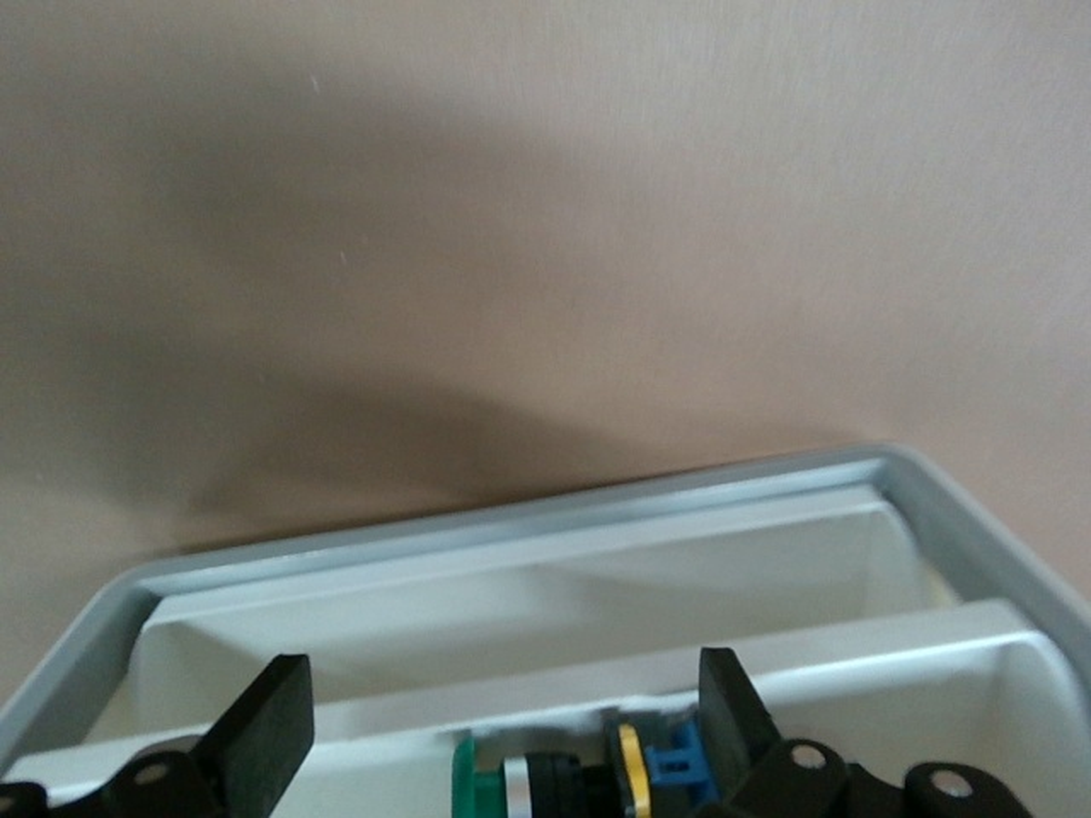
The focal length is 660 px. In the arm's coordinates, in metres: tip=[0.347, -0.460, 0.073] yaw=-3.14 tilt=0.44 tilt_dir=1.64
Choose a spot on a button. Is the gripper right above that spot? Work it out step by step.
Button: at (531, 786)
Spot straight below the gripper: (509, 666)
Offset right in the picture ≈ 0.005 m
Offset up in the picture ≈ -0.003 m
Picture right, in the arm's axes = (cos(yaw), sin(yaw)) = (cos(-3.14), sin(-3.14)) = (-1.000, -0.002)
Picture up, in the arm's axes = (-sin(yaw), cos(yaw)) = (0.002, -1.000)
Move = offset right × picture right + offset up × picture up = 0.005 × (-1.000, -0.002) + (-0.003) × (0.002, -1.000) = (-0.005, 0.003) m
Goal = tip + move = (0.347, -0.460) + (-0.005, 0.003) = (0.342, -0.457) m
Distance to move = √((-0.005)² + 0.003²) = 0.006 m
Lined up (within 0.02 m)? 0.006 < 0.02, so yes
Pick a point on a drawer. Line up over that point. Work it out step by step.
Drawer: at (563, 599)
Spot straight below the gripper: (509, 666)
Offset right in the picture ≈ 0.016 m
Offset up in the picture ≈ -0.027 m, ignoring height (the point only appears above the landing spot because of the viewpoint)
Picture right, in the arm's axes = (cos(yaw), sin(yaw)) = (cos(-3.14), sin(-3.14)) = (-1.000, -0.002)
Picture up, in the arm's axes = (-sin(yaw), cos(yaw)) = (0.002, -1.000)
Move = offset right × picture right + offset up × picture up = 0.016 × (-1.000, -0.002) + (-0.027) × (0.002, -1.000) = (-0.016, 0.027) m
Goal = tip + move = (0.347, -0.460) + (-0.016, 0.027) = (0.331, -0.433) m
Distance to move = √((-0.016)² + 0.027²) = 0.031 m
Lined up already (within 0.02 m)? 0.031 ≥ 0.02, so no
